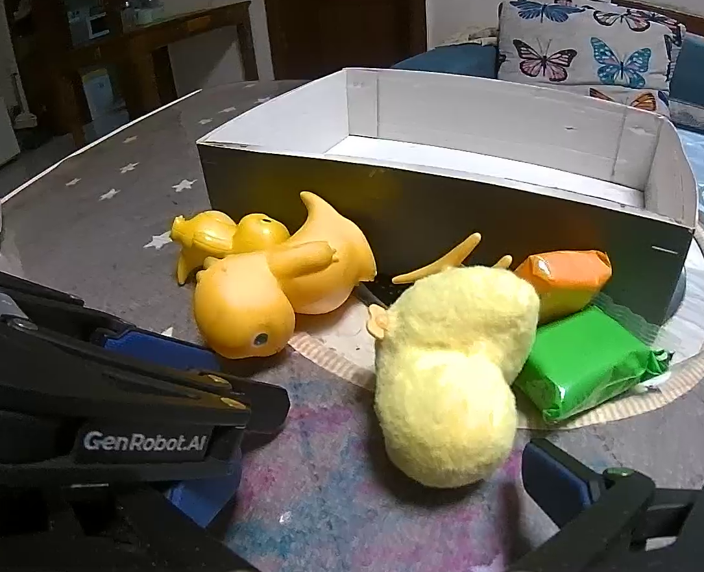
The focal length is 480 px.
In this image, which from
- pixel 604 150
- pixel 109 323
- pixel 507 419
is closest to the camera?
pixel 507 419

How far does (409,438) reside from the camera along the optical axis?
0.143 metres

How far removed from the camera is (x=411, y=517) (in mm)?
155

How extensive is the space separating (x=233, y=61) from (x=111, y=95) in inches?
75.60

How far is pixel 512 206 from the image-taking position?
0.673 ft

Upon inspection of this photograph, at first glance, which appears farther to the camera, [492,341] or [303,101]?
[303,101]

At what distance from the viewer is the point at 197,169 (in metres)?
0.441

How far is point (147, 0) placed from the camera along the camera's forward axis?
2.207 metres

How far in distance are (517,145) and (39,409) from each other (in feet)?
1.247

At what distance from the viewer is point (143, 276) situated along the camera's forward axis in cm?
29.9

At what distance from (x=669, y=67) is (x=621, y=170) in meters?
1.395

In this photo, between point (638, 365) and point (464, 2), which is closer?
point (638, 365)

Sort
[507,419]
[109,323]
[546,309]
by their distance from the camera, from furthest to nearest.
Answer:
1. [546,309]
2. [109,323]
3. [507,419]

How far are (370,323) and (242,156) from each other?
5.71 inches

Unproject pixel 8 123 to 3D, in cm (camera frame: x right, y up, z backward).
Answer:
(-296.9, 146.4, -321.5)

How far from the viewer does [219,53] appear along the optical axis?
8.036 ft

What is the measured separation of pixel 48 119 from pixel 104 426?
15.505ft

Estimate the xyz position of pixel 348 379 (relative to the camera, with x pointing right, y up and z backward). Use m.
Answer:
(-0.002, -0.041, -0.212)

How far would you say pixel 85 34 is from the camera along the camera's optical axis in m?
3.396

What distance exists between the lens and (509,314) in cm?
15.2

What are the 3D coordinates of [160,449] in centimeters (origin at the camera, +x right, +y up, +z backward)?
(-4.1, -3.4, -9.3)

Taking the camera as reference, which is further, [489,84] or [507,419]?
[489,84]

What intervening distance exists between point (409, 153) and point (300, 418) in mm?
272
